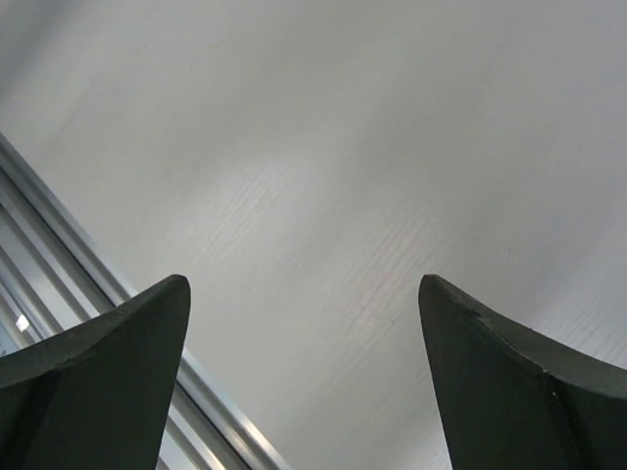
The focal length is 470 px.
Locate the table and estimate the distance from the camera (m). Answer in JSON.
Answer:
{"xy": [327, 109], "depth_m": 0.352}

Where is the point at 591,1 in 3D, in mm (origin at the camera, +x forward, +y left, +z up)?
(292, -178, 149)

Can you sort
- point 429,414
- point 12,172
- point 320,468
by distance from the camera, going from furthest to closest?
point 12,172
point 320,468
point 429,414

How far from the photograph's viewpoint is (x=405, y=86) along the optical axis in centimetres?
33.2

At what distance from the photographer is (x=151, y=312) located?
0.11 m

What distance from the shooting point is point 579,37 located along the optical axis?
293mm

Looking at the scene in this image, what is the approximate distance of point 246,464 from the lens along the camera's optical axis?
1.160 feet

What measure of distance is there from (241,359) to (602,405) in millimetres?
325

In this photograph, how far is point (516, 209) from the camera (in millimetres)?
299

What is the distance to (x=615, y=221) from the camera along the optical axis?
0.28m

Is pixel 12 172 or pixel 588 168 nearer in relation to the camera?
pixel 588 168

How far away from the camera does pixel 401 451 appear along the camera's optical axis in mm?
313

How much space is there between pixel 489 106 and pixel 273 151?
0.16 meters

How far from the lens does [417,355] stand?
1.030ft

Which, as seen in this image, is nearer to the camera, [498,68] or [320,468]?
[498,68]

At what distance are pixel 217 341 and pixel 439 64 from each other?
26.4cm

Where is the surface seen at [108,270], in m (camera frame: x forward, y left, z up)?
(0.415, 0.181, -0.031)

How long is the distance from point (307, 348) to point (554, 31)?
0.892 ft
